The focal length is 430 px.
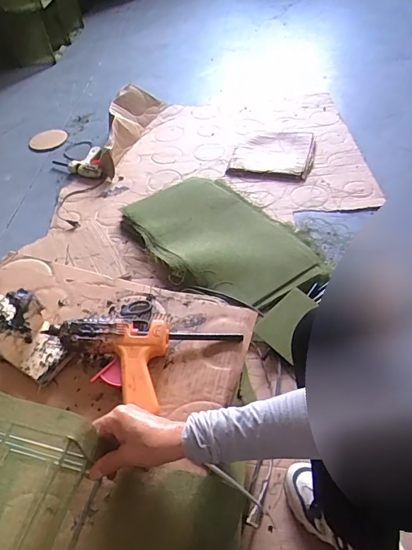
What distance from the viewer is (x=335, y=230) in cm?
125.0

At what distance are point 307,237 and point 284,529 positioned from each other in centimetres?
74.9

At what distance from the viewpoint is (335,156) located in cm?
149.3

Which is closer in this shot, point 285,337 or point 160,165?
point 285,337

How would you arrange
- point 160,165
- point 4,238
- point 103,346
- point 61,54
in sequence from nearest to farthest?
point 103,346, point 4,238, point 160,165, point 61,54

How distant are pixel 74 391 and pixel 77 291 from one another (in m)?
0.190

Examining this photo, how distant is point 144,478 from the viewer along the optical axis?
21.12 inches

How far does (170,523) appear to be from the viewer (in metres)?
0.485

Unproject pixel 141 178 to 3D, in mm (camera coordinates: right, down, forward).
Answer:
(-229, -341, 1503)

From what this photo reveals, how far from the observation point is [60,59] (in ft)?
7.378

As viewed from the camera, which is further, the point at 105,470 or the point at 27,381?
the point at 27,381

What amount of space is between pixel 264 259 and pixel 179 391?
2.032 ft

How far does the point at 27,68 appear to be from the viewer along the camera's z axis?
2.261m

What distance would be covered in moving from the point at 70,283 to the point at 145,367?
241 mm

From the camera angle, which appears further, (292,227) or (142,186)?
(142,186)

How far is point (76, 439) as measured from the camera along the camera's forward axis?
17.41 inches

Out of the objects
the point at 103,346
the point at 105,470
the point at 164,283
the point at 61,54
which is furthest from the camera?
the point at 61,54

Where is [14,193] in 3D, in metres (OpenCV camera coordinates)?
(-0.690, -0.294, 1.533)

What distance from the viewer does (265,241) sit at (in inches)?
47.17

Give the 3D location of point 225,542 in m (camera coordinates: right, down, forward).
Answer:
(0.024, 0.332, 0.529)

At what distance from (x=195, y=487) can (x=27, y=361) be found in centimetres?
30.9

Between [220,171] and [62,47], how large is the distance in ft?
4.777

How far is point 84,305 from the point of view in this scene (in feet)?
2.361
